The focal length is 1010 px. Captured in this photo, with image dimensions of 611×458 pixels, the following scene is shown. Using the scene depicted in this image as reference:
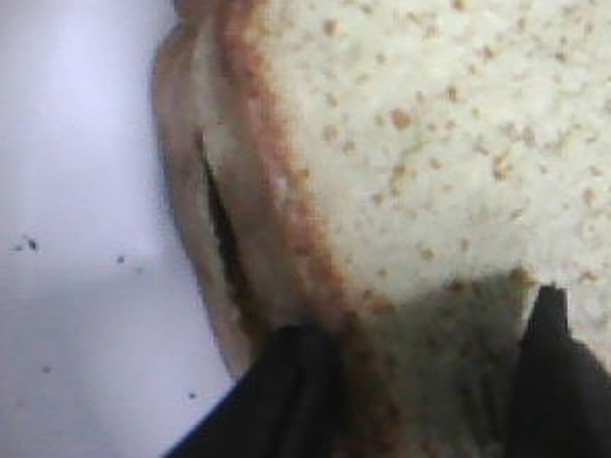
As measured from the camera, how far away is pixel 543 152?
118mm

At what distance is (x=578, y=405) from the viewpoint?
0.10 meters

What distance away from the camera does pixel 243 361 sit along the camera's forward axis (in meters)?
0.14

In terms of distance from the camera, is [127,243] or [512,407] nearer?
[512,407]

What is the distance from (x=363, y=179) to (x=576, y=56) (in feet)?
0.10

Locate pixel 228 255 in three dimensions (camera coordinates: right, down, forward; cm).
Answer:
(-0.9, 0.3, 12.6)

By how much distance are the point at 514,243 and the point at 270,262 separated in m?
0.03

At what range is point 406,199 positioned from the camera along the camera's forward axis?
0.11 meters

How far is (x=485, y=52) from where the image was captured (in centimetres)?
11.5

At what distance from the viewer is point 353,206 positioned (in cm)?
11.0

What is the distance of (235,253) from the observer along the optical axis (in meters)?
0.12

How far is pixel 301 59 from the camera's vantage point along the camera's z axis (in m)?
0.11

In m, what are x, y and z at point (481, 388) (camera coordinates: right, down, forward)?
(0.020, 0.018, 0.115)

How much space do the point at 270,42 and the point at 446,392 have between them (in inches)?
1.70

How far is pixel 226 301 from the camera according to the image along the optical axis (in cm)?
13.2

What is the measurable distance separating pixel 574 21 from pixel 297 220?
0.138 ft

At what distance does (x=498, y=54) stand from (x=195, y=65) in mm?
35

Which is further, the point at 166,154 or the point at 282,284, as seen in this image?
the point at 166,154

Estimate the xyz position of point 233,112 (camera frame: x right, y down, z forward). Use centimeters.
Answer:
(-0.8, -1.3, 11.1)

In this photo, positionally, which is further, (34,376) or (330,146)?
(34,376)
